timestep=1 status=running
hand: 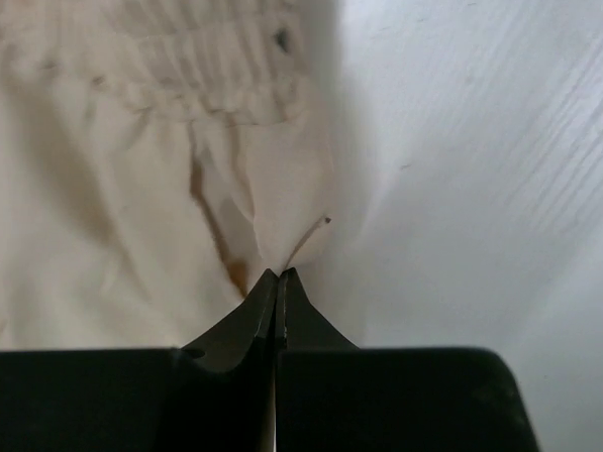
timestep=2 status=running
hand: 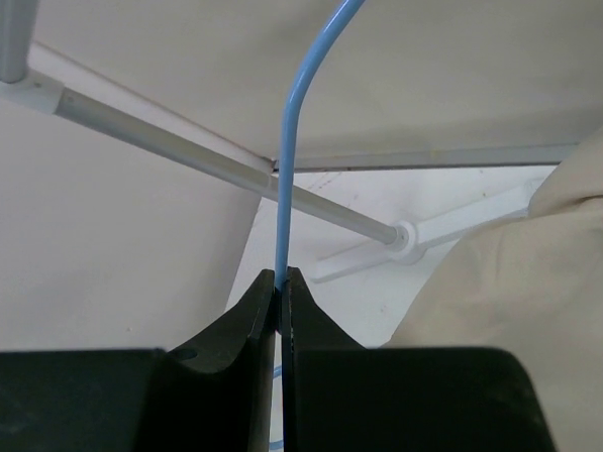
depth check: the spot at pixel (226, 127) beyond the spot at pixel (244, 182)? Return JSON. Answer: {"result": true}
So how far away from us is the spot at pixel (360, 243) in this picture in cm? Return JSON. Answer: {"result_cm": 62.6}
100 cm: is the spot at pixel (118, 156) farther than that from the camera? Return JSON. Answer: {"result": false}
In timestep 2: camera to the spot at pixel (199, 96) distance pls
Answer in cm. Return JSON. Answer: {"result_cm": 67.1}
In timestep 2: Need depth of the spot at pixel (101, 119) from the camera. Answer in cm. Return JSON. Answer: {"result_cm": 29.3}
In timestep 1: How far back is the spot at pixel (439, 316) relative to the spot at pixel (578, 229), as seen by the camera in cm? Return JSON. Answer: {"result_cm": 3.5}
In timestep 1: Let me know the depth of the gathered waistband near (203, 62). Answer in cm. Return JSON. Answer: {"result_cm": 14.9}
